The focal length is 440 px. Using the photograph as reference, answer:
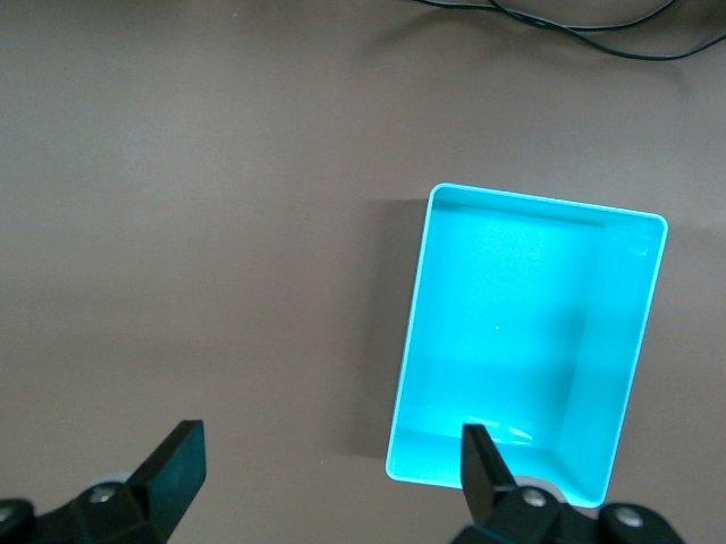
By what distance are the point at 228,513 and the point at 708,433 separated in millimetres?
646

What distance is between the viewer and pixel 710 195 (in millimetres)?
532

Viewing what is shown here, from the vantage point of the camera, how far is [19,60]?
532 millimetres

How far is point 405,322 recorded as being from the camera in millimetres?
559

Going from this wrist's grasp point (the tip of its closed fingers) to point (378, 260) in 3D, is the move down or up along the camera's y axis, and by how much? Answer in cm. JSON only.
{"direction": "up", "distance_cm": 7.7}

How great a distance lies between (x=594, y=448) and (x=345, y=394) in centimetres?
29.9

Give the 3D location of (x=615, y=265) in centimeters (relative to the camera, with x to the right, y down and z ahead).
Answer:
(29.2, -0.9, 51.1)

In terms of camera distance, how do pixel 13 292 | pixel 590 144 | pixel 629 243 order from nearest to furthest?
pixel 629 243
pixel 590 144
pixel 13 292

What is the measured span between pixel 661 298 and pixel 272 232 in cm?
49.6

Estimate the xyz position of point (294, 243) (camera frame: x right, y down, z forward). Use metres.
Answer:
(-0.089, -0.038, 0.551)

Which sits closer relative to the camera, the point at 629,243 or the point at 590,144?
the point at 629,243

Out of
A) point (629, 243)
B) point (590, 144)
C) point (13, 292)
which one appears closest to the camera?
point (629, 243)

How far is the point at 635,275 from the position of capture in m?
0.472

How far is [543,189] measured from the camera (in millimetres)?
536

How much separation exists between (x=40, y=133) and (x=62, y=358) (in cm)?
29.0

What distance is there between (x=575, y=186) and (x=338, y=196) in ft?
0.955

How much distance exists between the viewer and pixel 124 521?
0.097 meters

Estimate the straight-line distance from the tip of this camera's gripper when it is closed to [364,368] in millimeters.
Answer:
409

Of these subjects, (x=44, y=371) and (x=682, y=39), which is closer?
(x=682, y=39)

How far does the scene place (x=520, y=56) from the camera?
20.43 inches

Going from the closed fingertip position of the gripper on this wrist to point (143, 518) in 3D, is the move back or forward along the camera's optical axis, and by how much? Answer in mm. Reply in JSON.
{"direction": "back", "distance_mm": 58}

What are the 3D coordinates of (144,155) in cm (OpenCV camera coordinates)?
(-27.5, -14.7, 54.2)

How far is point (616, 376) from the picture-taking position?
48.0 cm

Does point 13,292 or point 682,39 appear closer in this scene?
point 682,39

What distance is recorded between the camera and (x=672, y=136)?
52.5 cm

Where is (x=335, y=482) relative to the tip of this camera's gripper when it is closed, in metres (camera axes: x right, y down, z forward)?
(-0.030, 0.221, 0.423)

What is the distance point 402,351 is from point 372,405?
81 millimetres
